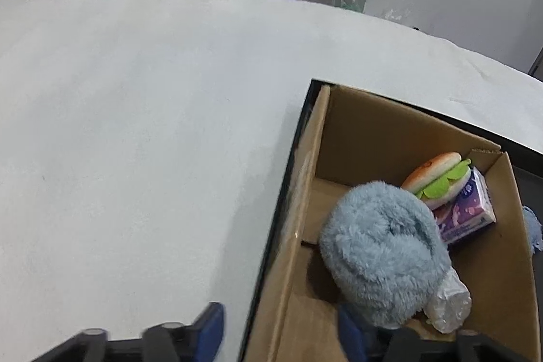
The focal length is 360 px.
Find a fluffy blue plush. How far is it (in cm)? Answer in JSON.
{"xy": [383, 250], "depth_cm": 20.1}
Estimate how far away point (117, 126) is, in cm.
33.0
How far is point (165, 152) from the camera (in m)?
0.317
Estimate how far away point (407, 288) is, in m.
0.199
